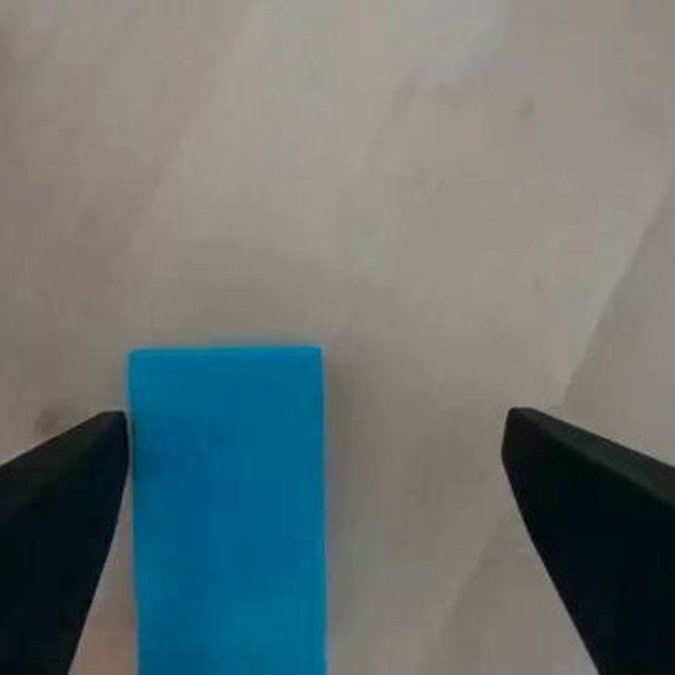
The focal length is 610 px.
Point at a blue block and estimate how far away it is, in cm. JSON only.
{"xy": [227, 400], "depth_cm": 10.7}
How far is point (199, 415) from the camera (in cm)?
10.7
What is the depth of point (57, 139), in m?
0.121
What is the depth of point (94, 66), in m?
0.121
